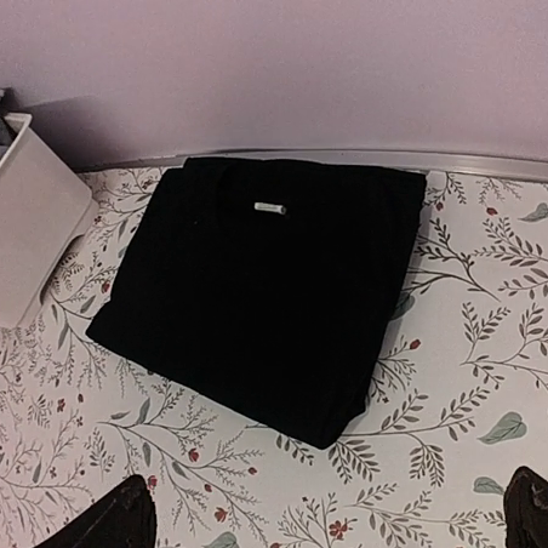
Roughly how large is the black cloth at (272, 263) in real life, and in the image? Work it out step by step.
Real size ≈ 22.4 cm
Edge pixels: (212, 398), (318, 163)
Size in the image = sqrt((318 - 212)^2 + (398 - 163)^2) = 258 px
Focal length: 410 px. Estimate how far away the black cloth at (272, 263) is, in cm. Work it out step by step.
Depth = focal length * real size / size in the image = 410 * 22.4 / 258 = 35.6 cm
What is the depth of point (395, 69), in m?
0.287
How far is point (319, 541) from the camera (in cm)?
25.2
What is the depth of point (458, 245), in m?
0.307
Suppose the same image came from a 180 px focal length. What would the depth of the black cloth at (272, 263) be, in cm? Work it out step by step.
Depth = focal length * real size / size in the image = 180 * 22.4 / 258 = 15.6 cm
